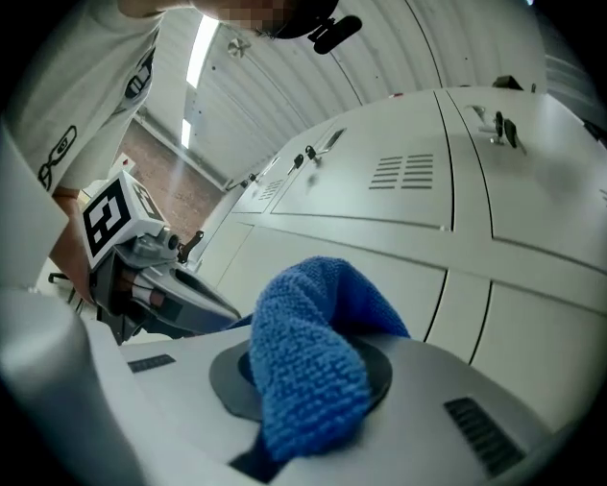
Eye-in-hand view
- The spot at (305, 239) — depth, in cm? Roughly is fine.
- 17 centimeters
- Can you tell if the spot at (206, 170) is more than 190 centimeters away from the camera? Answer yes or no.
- yes
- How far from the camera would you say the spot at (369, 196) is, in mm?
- 146 millimeters
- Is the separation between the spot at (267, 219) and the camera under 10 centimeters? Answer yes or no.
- no
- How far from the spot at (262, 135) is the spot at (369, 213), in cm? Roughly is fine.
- 274 centimeters
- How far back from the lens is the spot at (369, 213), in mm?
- 135 millimeters
